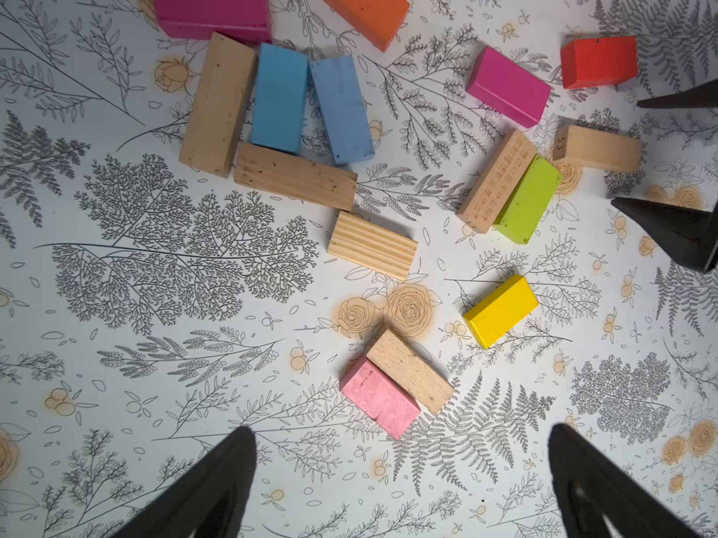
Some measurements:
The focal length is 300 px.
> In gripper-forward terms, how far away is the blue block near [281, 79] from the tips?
15.6 cm.
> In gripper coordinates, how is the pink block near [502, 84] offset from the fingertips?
7.7 cm right / 10.0 cm up / 19.2 cm forward.
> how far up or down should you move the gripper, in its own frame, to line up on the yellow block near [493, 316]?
5.3 cm down.
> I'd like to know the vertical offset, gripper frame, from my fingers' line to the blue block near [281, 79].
10.1 cm up.
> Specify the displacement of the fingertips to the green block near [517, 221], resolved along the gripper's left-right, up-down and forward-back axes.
9.3 cm right / 1.2 cm up / 16.3 cm forward.
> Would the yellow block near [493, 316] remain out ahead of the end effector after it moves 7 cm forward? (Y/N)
Y.
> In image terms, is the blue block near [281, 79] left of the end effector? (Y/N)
Y.
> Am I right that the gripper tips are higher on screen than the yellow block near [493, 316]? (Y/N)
N.
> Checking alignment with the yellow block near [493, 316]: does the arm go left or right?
Right.
